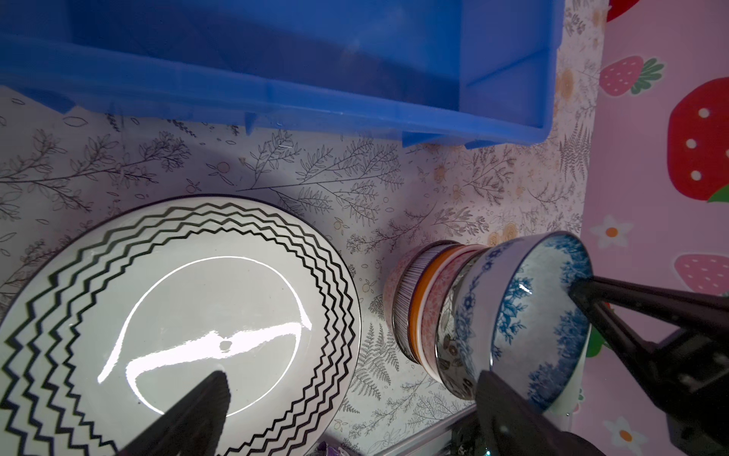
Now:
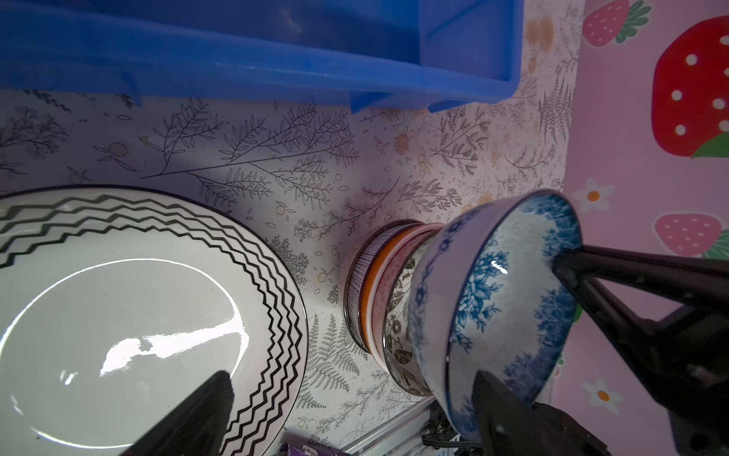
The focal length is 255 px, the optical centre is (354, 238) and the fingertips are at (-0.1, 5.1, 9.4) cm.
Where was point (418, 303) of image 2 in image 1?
[467, 309]
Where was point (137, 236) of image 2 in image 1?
[236, 238]
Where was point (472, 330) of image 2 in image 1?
[501, 342]
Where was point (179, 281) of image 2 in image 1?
[259, 278]
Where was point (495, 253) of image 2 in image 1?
[521, 278]
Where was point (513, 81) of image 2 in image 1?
[546, 128]
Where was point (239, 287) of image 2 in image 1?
[304, 288]
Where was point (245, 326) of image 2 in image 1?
[304, 324]
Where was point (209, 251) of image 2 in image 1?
[286, 255]
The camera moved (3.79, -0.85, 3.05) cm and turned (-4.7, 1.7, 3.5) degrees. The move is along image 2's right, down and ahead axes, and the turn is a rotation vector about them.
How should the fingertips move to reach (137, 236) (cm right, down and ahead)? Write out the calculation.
Same point in image 1: (236, 238)
Lens distortion: small
Without the rotation = (236, 238) rotated by (4.7, -1.7, -3.5) degrees = (226, 224)
Parallax in x = 226 - 137 = 89 px
Pixels from centre = 226 - 354 = -128 px
Depth = (focal length * move right - pixels from centre * move ahead) / parallax = (255 * 3.79 - (-128) * 3.05) / 89 = (966.45 - (-390.4)) / 89 = 1356.85 / 89 = 15.2 cm
Right of the camera = (x - centre x) * depth / focal length = (137 - 354) * 15.2 / 255 = -12.9 cm
Down from the camera = (y - centre y) * depth / focal length = (236 - 238) * 15.2 / 255 = -0.1 cm
From the fingertips = (right, down, depth) - fingertips = (-12.9, -0.1, 15.2) - (-0.1, 5.1, 9.4) = (-12.8, -5.2, 5.8) cm
Would the fingertips close on that exact spot? no
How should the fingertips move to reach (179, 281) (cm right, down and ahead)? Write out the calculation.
Same point in image 1: (259, 278)
Lens distortion: small
Without the rotation = (259, 278) rotated by (4.7, -1.7, -3.5) degrees = (253, 263)
Parallax in x = 253 - 179 = 74 px
Pixels from centre = 253 - 354 = -101 px
Depth = (focal length * move right - pixels from centre * move ahead) / parallax = (255 * 3.79 - (-101) * 3.05) / 74 = (966.45 - (-308.05)) / 74 = 1274.5 / 74 = 17.2 cm
Right of the camera: about -11.8 cm
Down from the camera: about 2.6 cm
From the fingertips = (right, down, depth) - fingertips = (-11.8, 2.6, 17.2) - (-0.1, 5.1, 9.4) = (-11.7, -2.5, 7.8) cm
Would the fingertips close on that exact spot? no
